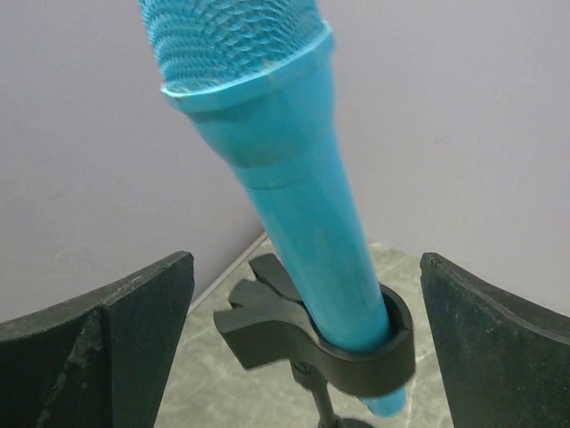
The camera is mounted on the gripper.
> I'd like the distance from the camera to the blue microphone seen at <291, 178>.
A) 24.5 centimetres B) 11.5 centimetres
B
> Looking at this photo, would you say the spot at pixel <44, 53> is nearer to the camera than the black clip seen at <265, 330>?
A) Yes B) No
B
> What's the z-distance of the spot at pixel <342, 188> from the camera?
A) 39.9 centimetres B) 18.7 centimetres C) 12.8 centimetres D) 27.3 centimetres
C
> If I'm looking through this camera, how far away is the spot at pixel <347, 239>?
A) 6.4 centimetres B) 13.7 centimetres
B
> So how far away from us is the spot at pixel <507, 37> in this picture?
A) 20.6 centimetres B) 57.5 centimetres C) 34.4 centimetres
C
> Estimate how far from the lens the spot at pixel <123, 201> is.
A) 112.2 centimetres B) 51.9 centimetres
B
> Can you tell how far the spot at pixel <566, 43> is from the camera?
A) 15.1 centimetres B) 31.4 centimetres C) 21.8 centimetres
B
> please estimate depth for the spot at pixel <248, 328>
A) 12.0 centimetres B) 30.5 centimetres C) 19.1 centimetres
C
